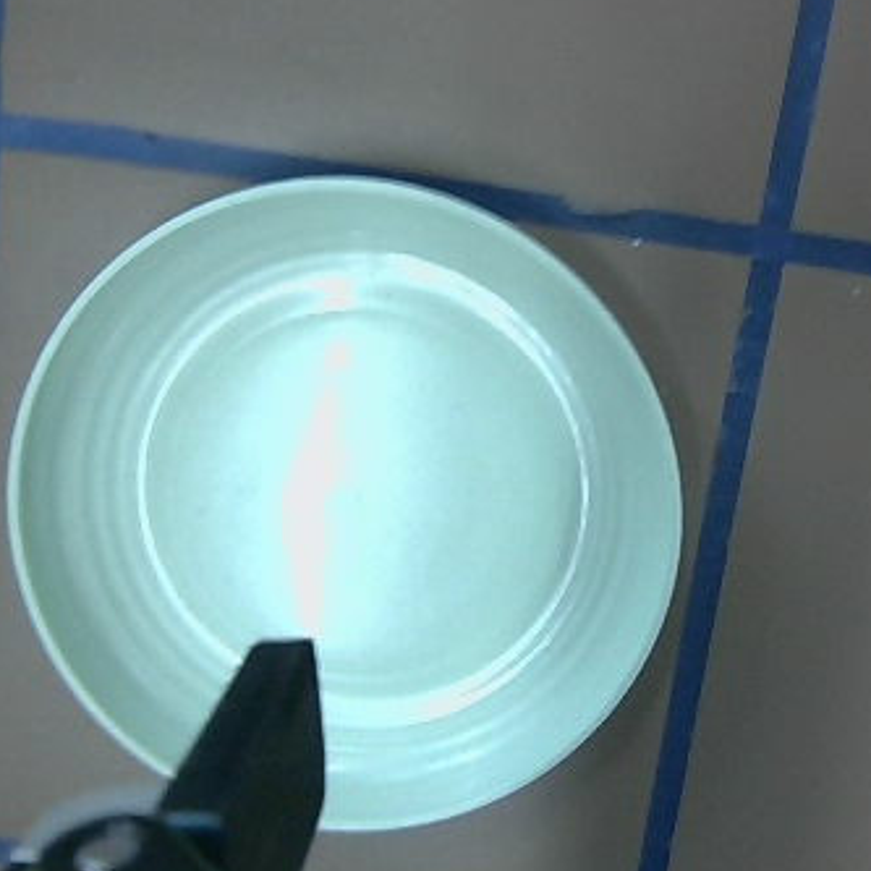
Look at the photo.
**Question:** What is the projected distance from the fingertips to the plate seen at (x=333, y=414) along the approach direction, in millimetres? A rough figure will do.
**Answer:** About 214 mm.

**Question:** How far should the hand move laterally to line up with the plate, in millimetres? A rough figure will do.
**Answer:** 97 mm left.

